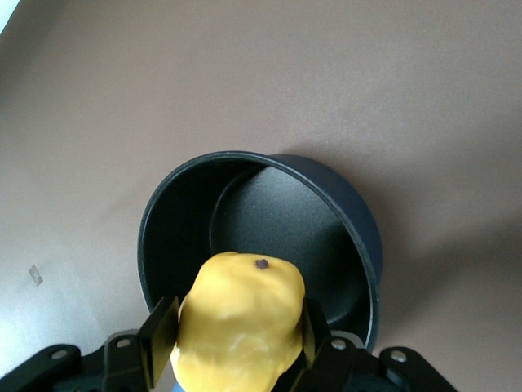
> how much to move the arm left or right and up or down so it lines up with the open pot located at (268, 229)
1. 0.6 inches right, 0.9 inches up
2. 0.6 inches right, 0.9 inches down
1
> How far forward until the jaws are level with the open pot located at (268, 229)?
1. 4.0 inches
2. 6.8 inches
1
> how far to the potato located at (236, 327) from the fingertips
1. 0.6 inches
2. 0.3 inches
3. 1.1 inches
4. 2.1 inches
3
